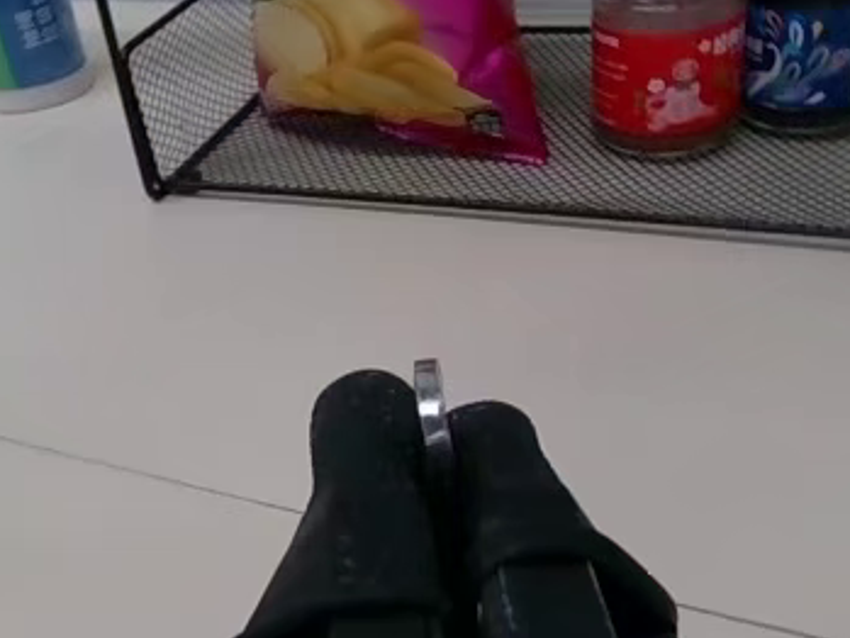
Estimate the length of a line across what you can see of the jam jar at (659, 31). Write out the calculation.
Physical size ≈ 5.4 cm
Opposite edges: (593, 31), (744, 31)
Size in pixels = 744 - 593 = 151 px
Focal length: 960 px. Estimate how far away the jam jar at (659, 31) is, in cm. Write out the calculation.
Depth = focal length · physical size / size in pixels = 960 · 5.4 / 151 = 34.3 cm
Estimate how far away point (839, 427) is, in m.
0.259
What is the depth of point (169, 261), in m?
0.371
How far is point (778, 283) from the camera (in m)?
0.311
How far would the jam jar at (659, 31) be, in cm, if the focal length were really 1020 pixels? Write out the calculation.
Depth = focal length · physical size / size in pixels = 1020 · 5.4 / 151 = 36.5 cm
